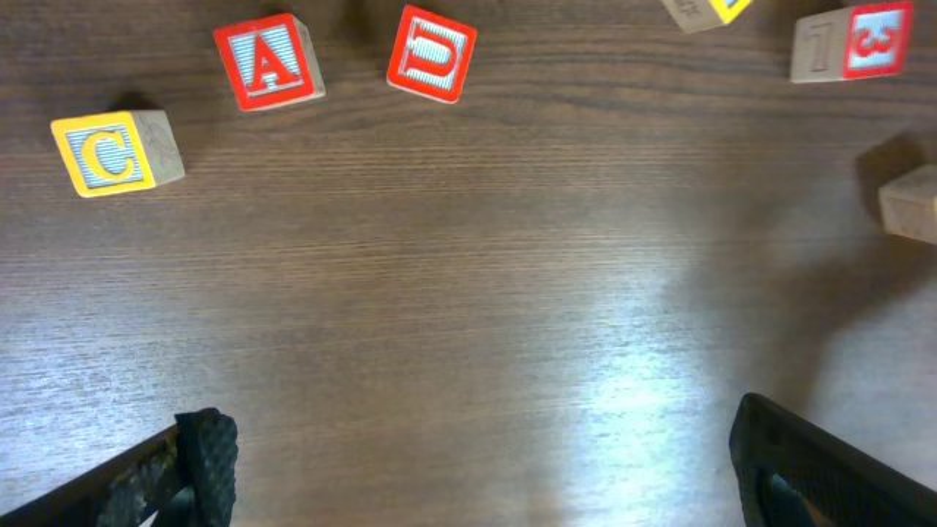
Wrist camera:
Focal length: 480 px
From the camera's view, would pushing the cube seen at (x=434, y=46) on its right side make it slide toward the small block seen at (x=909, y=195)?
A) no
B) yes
A) no
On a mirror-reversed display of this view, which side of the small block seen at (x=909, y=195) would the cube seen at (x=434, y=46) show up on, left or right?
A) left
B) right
B) right
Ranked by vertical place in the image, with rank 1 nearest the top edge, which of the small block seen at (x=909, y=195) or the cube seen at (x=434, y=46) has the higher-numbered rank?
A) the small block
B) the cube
A) the small block
